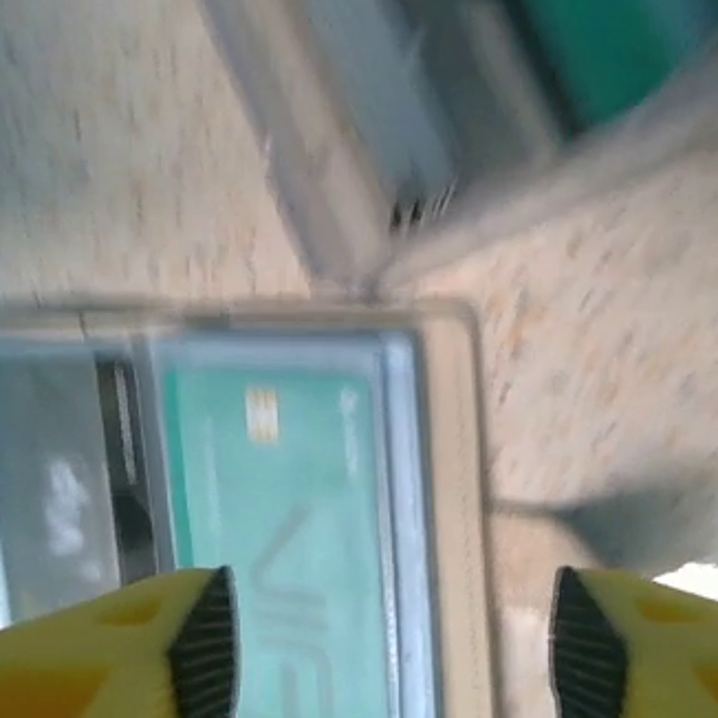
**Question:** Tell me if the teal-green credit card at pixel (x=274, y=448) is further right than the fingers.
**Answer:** No

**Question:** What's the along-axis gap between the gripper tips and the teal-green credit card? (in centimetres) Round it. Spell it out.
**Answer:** Nine centimetres

